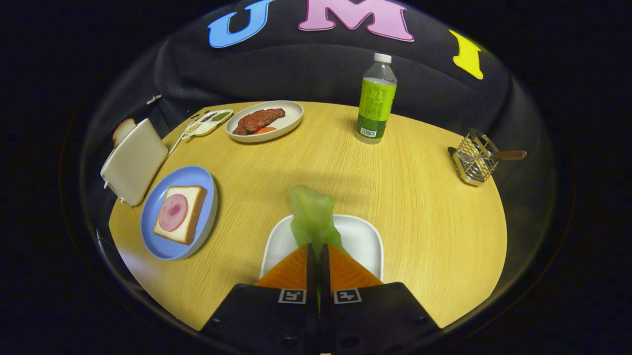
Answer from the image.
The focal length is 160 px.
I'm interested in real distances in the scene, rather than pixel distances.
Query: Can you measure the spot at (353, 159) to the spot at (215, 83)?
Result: ~28.8 inches
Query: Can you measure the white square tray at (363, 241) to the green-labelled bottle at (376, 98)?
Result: ~10.3 inches
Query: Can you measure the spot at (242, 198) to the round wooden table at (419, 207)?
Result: ~11.2 inches
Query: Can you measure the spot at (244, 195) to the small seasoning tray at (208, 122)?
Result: ~15.2 inches
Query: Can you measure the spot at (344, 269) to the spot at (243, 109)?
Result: ~24.4 inches
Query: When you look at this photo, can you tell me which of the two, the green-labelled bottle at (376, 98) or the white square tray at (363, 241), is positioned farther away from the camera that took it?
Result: the green-labelled bottle
